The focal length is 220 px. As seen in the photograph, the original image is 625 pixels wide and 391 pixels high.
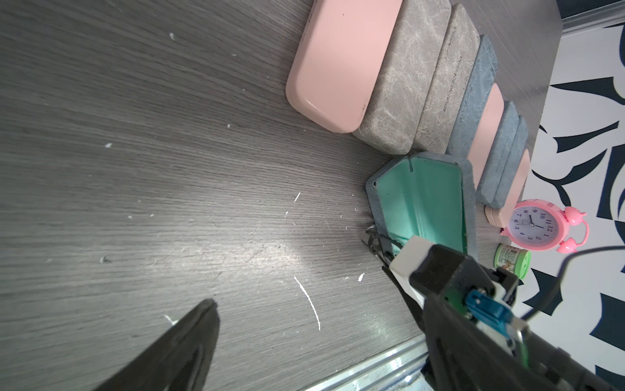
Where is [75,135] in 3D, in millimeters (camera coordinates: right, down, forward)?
(-132, -27, 118)

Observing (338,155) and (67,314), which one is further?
(338,155)

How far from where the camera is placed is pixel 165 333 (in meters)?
0.072

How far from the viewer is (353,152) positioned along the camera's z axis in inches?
9.14

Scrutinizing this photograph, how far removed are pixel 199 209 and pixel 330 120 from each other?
0.117m

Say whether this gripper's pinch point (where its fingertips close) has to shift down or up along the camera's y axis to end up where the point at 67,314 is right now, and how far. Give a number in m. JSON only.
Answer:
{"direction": "down", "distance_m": 0.019}

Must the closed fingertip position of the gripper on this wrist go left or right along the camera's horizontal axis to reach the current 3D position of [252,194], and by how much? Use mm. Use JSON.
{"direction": "left", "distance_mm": 53}

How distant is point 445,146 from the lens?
0.877ft

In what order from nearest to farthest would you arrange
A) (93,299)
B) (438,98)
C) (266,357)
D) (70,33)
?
(70,33), (93,299), (266,357), (438,98)

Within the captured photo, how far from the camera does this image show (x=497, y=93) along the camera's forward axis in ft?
1.116

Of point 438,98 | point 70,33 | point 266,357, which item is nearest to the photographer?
point 70,33

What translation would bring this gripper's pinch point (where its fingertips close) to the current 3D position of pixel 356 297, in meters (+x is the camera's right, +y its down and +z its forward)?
(0.048, 0.075, 0.175)

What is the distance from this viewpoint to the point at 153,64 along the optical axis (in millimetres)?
132

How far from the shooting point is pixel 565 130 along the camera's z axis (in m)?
0.585

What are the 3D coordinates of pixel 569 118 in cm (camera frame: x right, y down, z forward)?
(67.4, -17.5, 58.2)

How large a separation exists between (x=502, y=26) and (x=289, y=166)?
0.463 m

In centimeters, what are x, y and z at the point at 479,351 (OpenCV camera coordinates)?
(5.1, 4.8, 6.8)

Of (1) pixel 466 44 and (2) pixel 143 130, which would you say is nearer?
(2) pixel 143 130

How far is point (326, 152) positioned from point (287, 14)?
10.8cm

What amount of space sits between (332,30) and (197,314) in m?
0.177

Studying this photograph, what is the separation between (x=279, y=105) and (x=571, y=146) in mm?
808

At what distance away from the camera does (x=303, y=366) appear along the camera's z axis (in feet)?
0.777

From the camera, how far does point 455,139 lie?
0.915 ft

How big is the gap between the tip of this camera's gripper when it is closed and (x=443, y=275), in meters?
0.075

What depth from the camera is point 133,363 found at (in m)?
0.062

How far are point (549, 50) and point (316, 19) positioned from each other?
2.393 feet
